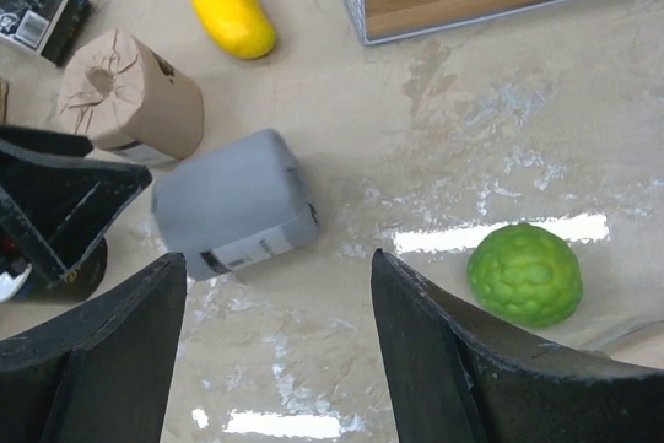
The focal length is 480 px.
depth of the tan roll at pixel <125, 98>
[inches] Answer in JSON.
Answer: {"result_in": 16.9}
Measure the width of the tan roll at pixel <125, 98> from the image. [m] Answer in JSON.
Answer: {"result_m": 0.103}
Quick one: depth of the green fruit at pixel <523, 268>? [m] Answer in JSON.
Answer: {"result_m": 0.319}
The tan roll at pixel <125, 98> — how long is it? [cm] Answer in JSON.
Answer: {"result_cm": 14.7}
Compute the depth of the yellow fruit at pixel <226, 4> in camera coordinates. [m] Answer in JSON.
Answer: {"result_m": 0.485}
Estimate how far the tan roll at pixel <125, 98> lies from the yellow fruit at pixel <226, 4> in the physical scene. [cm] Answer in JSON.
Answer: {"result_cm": 14.7}
